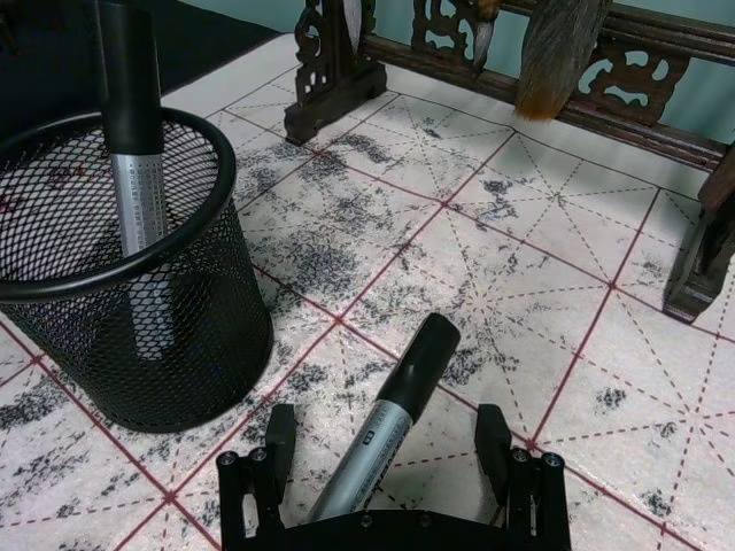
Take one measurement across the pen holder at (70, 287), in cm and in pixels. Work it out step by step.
True span ≈ 12.6 cm
Edges: (91, 115), (161, 432)
Span in pixels = sqrt((161 - 91)^2 + (432 - 115)^2) = 325 px
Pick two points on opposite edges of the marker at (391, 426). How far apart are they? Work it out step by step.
True span ≈ 1.6 cm
Edges: (370, 414), (406, 435)
Span in pixels = sqrt((406 - 370)^2 + (435 - 414)^2) = 42 px
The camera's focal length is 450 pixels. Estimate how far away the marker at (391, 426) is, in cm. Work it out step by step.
Distance = focal length * true span / span in pixels = 450 * 1.6 / 42 = 17.1 cm
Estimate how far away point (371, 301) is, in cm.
22.8
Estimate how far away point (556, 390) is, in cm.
19.5
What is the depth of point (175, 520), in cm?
16.4
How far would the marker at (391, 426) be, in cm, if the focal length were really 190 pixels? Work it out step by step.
Distance = focal length * true span / span in pixels = 190 * 1.6 / 42 = 7.2 cm
